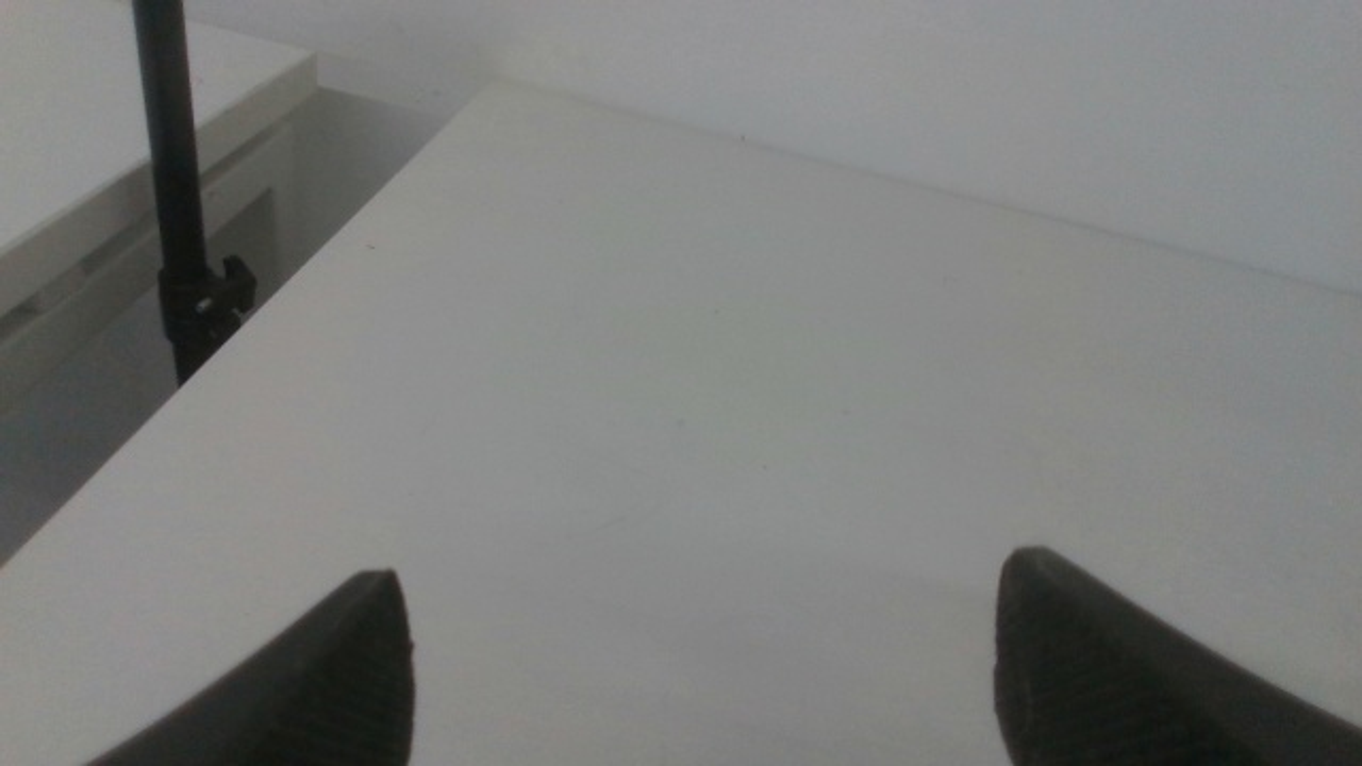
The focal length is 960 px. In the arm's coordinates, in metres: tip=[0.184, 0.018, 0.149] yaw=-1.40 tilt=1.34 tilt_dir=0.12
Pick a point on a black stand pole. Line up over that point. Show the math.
Black stand pole: at (175, 192)
Where the gripper would land: below the image
Gap right in the image ≈ -0.181 m
Gap up in the image ≈ 0.273 m
Image right, in the arm's axes = (cos(yaw), sin(yaw)) = (cos(-1.40), sin(-1.40)) = (0.170, -0.985)
Image up, in the arm's axes = (-sin(yaw), cos(yaw)) = (0.985, 0.170)
Move = gap right × image right + gap up × image up = -0.181 × (0.170, -0.985) + 0.273 × (0.985, 0.170) = (0.238, 0.225) m
New position = tip + move = (0.184, 0.018) + (0.238, 0.225) = (0.422, 0.243) m
Distance to move = √(0.238² + 0.225²) = 0.328 m
Lined up already (within 0.02 m)? 0.328 ≥ 0.02, so no
